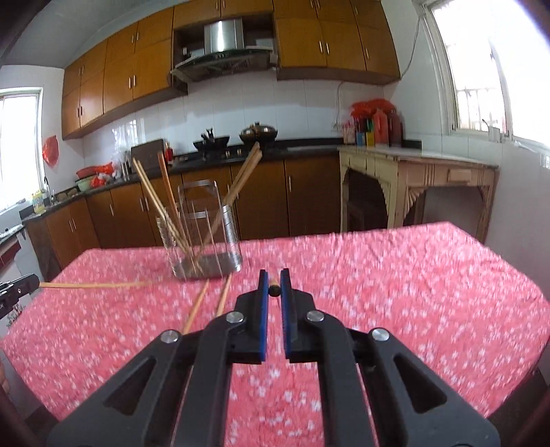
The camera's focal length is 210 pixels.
Find a stick and give the pixel. Format: JSON Answer: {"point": [100, 285]}
quick check: the spot at column 400, row 144 or the spot at column 383, row 290 closer to cam? Format: JSON Answer: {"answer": "spot at column 383, row 290"}
